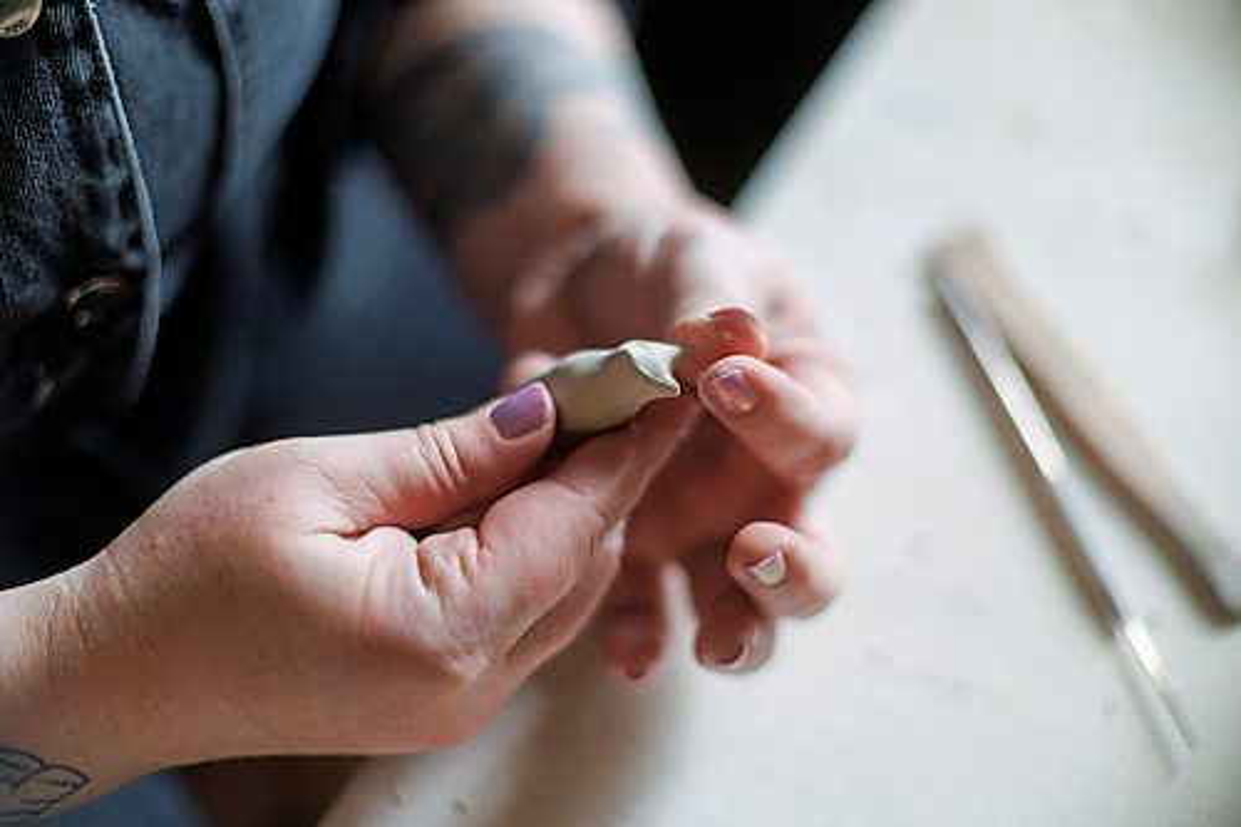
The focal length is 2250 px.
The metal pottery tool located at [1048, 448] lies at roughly 611 mm from the camera.
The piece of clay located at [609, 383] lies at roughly 521 mm from the camera.
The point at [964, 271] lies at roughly 646 mm from the camera.
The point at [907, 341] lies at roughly 635 mm from the camera.
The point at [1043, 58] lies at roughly 713 mm from the camera.
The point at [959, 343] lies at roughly 633 mm from the camera.
